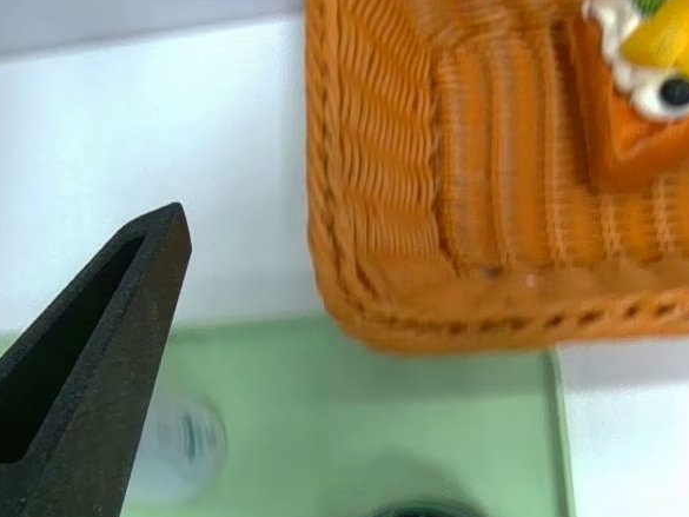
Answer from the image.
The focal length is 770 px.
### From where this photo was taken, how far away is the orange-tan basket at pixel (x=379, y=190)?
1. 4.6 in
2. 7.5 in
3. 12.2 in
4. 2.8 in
3. 12.2 in

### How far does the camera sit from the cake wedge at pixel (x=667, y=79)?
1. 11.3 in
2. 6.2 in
1. 11.3 in

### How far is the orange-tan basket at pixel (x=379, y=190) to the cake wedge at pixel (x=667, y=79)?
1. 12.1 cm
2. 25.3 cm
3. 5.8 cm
1. 12.1 cm

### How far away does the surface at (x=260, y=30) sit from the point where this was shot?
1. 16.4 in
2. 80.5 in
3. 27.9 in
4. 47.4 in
1. 16.4 in

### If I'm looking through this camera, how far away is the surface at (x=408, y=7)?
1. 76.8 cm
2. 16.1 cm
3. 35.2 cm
3. 35.2 cm

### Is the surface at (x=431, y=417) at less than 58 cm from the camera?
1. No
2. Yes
2. Yes

